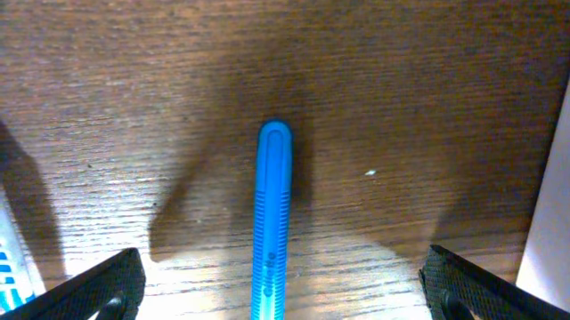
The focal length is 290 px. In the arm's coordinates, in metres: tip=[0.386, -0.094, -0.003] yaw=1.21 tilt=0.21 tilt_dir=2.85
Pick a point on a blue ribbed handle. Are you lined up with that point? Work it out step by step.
Blue ribbed handle: at (273, 213)
Spot straight below the gripper: (283, 262)
Error right in the picture ≈ -0.002 m
Error up in the picture ≈ 0.020 m
Picture right, in the arm's axes = (cos(yaw), sin(yaw)) = (cos(1.21), sin(1.21)) = (0.353, 0.936)
Picture up, in the arm's axes = (-sin(yaw), cos(yaw)) = (-0.936, 0.353)
Move = error right × picture right + error up × picture up = -0.002 × (0.353, 0.936) + 0.020 × (-0.936, 0.353) = (-0.019, 0.005) m
Goal = tip + move = (0.386, -0.094) + (-0.019, 0.005) = (0.367, -0.089) m
Distance to move = √((-0.019)² + 0.005²) = 0.01965 m
Lined up (within 0.02 m)? 0.01965 < 0.02, so yes
